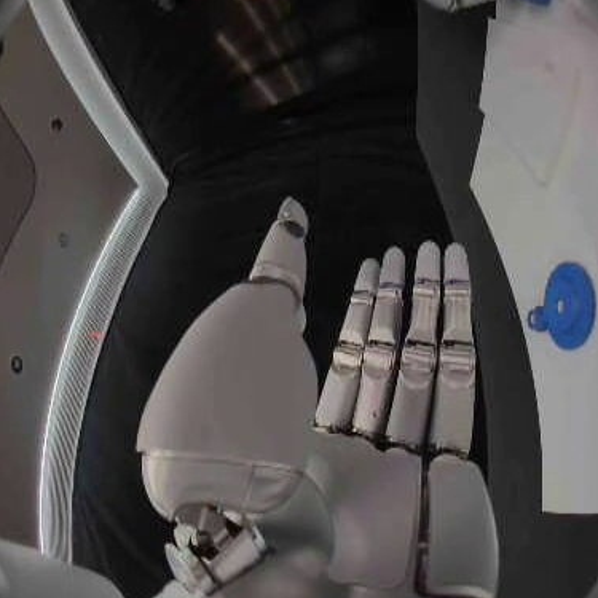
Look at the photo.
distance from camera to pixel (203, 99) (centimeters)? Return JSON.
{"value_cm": 106.5}

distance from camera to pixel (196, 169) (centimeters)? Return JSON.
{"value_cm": 150.8}

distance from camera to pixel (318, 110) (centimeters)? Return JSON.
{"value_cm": 106.0}

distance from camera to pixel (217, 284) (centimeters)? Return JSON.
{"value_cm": 96.6}

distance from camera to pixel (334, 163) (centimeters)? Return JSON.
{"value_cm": 100.8}

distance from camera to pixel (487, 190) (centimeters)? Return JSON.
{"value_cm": 22.5}

